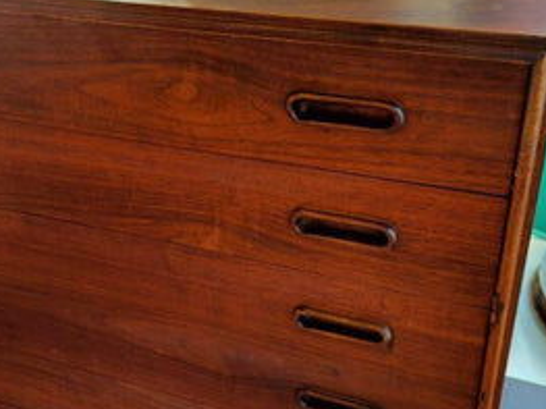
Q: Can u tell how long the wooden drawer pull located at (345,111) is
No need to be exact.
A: 115 millimetres.
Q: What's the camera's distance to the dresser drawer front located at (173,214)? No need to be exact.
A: 1236 millimetres.
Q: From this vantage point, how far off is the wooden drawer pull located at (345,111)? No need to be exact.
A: 1065 millimetres.
